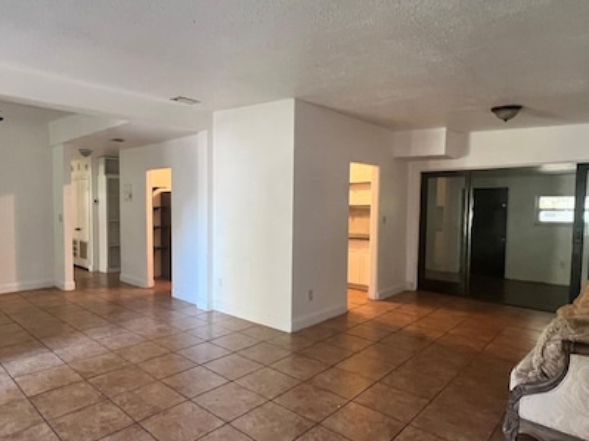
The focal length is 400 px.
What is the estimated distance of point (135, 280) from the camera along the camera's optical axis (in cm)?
661

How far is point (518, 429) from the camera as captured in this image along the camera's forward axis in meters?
2.42

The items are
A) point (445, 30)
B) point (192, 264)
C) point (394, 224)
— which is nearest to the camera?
point (445, 30)

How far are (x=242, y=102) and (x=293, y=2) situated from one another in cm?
236

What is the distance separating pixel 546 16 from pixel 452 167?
4.17 meters

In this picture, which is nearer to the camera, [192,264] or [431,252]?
[192,264]

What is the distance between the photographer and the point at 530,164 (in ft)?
19.3

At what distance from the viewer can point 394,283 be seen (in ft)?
21.8

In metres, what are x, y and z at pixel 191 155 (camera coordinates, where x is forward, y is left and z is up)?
(5.43, 1.45, 0.90)

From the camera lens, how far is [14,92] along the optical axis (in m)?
3.12

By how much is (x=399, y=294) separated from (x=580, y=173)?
9.47ft

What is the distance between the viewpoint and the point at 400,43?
277 centimetres

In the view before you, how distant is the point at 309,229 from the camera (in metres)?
4.56

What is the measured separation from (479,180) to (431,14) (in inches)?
184

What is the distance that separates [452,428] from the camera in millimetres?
2716

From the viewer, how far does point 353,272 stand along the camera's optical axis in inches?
275

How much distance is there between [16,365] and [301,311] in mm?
2826

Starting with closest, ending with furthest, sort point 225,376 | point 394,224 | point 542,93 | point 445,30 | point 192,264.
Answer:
point 445,30 → point 225,376 → point 542,93 → point 192,264 → point 394,224

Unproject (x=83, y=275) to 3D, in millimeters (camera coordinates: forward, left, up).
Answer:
(7364, 4112, -1064)

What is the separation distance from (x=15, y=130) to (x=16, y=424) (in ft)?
16.7

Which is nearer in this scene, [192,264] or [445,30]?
[445,30]

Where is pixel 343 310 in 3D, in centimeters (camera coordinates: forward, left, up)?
(526, -60, -117)

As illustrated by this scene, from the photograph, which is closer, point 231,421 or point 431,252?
point 231,421
